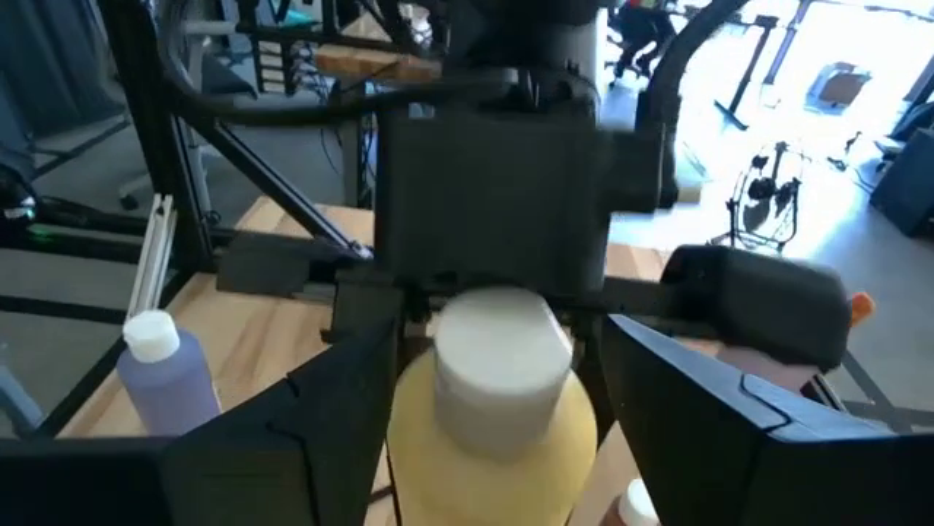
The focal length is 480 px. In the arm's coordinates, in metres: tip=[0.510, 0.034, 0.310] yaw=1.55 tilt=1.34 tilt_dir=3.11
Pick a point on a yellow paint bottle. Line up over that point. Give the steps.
Yellow paint bottle: pixel (496, 417)
Where the gripper would land: (510, 338)
Offset right in the picture ≈ -0.005 m
Offset up in the picture ≈ -0.022 m
Picture right, in the arm's axes = (cos(yaw), sin(yaw)) = (cos(1.55), sin(1.55)) = (0.021, 1.000)
Picture up, in the arm's axes = (-sin(yaw), cos(yaw)) = (-1.000, 0.021)
Move = offset right × picture right + offset up × picture up = -0.005 × (0.021, 1.000) + (-0.022) × (-1.000, 0.021) = (0.022, -0.005) m
Goal = tip + move = (0.510, 0.034) + (0.022, -0.005) = (0.532, 0.029) m
Distance to move = √(0.022² + (-0.005)²) = 0.023 m
Lined up already (within 0.02 m)? 0.023 ≥ 0.02, so no
